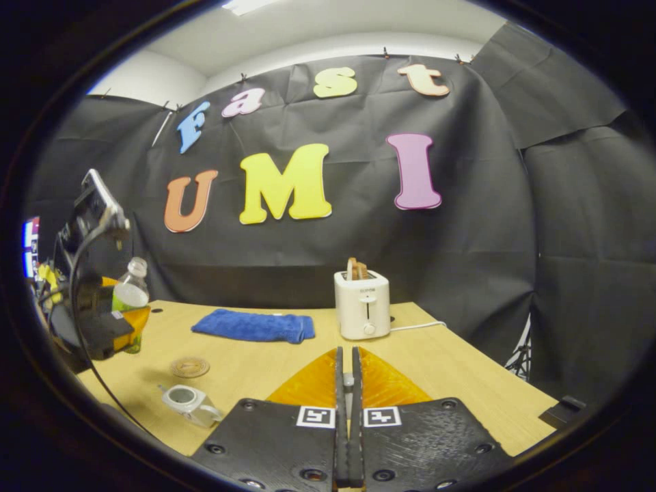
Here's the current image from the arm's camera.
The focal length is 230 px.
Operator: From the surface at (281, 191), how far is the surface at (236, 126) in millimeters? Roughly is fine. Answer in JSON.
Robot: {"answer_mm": 486}
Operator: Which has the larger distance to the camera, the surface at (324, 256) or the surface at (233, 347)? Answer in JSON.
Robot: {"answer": "surface at (324, 256)"}
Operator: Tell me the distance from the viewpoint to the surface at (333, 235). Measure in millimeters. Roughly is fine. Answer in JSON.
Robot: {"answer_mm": 759}
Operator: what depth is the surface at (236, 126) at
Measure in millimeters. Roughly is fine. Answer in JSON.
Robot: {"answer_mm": 848}
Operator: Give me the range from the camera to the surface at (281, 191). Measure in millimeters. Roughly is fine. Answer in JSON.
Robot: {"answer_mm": 803}
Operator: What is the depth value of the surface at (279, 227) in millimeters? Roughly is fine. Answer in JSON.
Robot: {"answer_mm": 808}
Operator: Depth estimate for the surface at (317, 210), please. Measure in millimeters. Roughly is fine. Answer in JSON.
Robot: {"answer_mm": 773}
